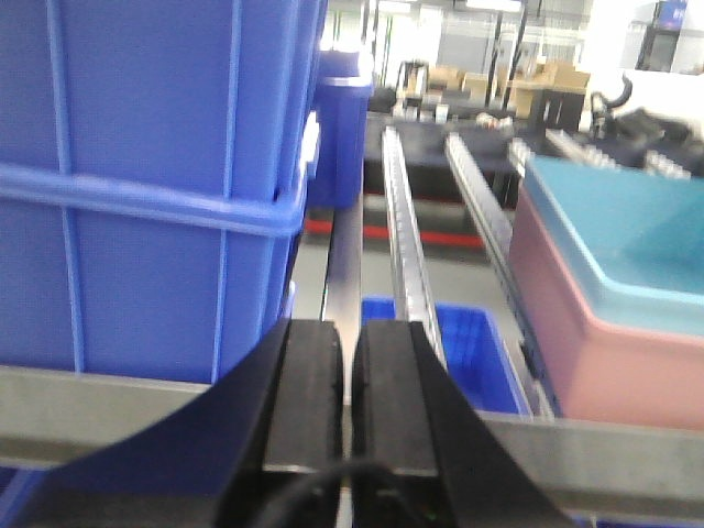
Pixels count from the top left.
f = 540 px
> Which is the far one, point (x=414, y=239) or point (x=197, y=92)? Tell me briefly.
Point (x=414, y=239) is the farther one.
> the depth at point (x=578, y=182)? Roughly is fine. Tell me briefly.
Maybe 649 mm.
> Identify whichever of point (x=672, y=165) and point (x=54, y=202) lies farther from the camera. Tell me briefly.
That's point (x=672, y=165).
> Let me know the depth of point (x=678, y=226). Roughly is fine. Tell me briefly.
About 680 mm from the camera.
